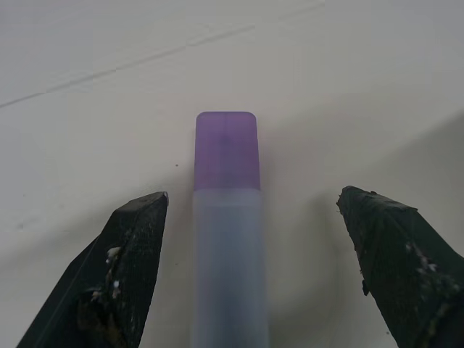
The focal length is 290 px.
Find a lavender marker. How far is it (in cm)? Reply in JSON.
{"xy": [225, 217], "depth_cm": 10.2}
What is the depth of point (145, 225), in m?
0.082
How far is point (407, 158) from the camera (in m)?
0.129
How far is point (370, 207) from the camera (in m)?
0.082
